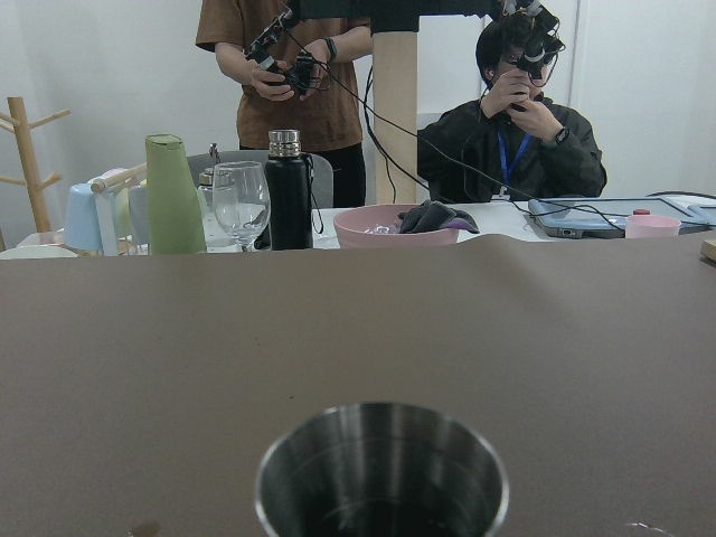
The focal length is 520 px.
Q: Which of the spot at (375, 374) and the spot at (568, 440) is the camera farther from?
[a] the spot at (375, 374) [b] the spot at (568, 440)
A: [a] the spot at (375, 374)
Q: Quick one: depth of the spot at (689, 404)?
[a] 313mm [b] 593mm [c] 87mm [d] 165mm
A: [a] 313mm
Q: Can you see whether the spot at (457, 292) or the spot at (191, 471) is farther from the camera?
[a] the spot at (191, 471) [b] the spot at (457, 292)
A: [b] the spot at (457, 292)
